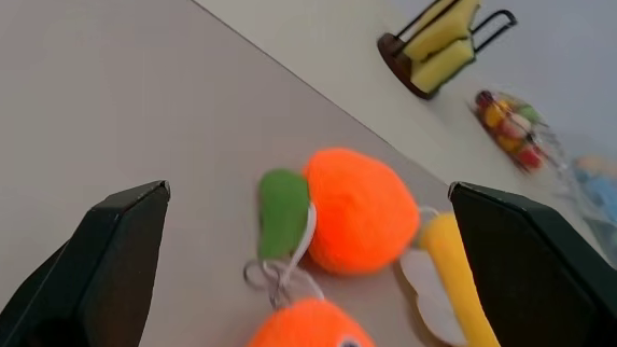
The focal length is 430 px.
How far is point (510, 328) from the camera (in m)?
0.079
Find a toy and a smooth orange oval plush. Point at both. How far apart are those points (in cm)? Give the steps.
Toy: pixel (438, 271), depth ≈ 25.6 cm
Smooth orange oval plush: pixel (366, 208), depth ≈ 21.4 cm
Offset across the image ≈ 6.8 cm
Depth offset = 25.6 - 21.4 = 4.2 cm
Straight-line distance = sqrt(offset across the image^2 + depth offset^2) = sqrt(6.8^2 + 4.2^2) = 8.0 cm
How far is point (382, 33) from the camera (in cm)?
55.6
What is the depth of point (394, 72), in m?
0.489
